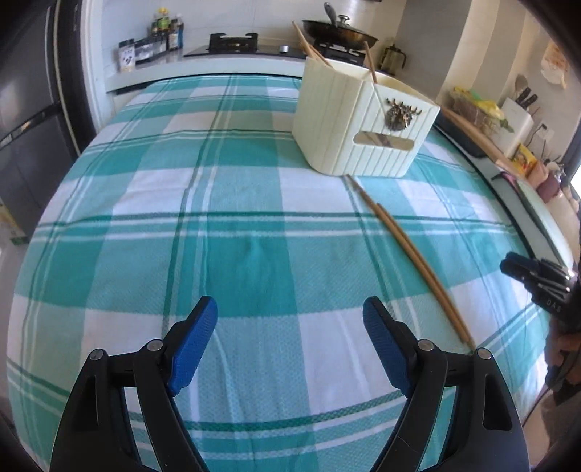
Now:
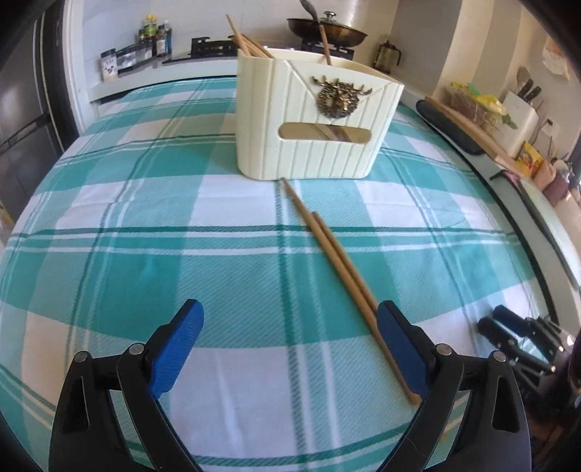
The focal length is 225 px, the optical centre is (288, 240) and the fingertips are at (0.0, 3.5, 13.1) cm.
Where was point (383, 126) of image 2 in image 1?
[422, 138]
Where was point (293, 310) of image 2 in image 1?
[383, 276]
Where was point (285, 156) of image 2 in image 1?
[354, 157]
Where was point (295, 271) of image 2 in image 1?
[377, 248]
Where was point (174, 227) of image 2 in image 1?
[270, 212]
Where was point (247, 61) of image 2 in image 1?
[338, 76]
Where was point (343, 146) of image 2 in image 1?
[394, 152]
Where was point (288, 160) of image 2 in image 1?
[355, 160]
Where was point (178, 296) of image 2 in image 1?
[292, 272]
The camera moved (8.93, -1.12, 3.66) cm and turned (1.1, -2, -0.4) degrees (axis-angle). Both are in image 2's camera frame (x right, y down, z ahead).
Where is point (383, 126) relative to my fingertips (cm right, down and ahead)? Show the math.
In image 1: (422, 138)
Lens distortion: too large to triangulate
Depth by eye ≈ 19.7 cm
Right of the camera ≈ 9.8 cm
Down from the camera ≈ -11.8 cm
Offset = (right, down, depth) - fingertips = (9.8, -11.8, 19.7) - (0.0, 3.5, 13.1) = (9.8, -15.3, 6.6) cm
Between the fingers? no
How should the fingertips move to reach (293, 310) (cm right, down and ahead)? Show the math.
In image 1: (383, 276)
Lens distortion: too large to triangulate
Depth by eye ≈ 15.0 cm
Right of the camera = (x - centre x) · depth / focal length = (293 - 288) · 15.0 / 225 = 0.3 cm
Down from the camera = (y - centre y) · depth / focal length = (310 - 240) · 15.0 / 225 = 4.7 cm
Offset = (right, down, depth) - fingertips = (0.3, 4.7, 15.0) - (0.0, 3.5, 13.1) = (0.3, 1.2, 1.9) cm
Between the fingers? no
